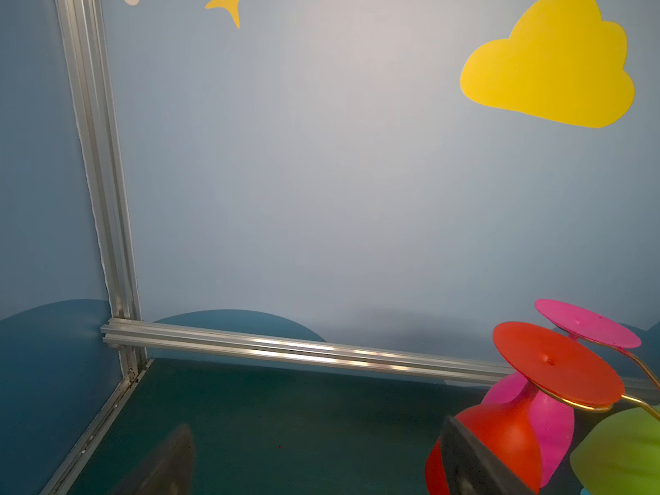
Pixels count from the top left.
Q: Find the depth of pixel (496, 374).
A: Approx. 21.0 inches
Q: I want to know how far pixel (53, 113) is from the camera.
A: Approx. 13.3 inches
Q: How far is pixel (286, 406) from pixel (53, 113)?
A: Approx. 19.5 inches
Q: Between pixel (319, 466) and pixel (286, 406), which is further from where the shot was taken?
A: Pixel (286, 406)
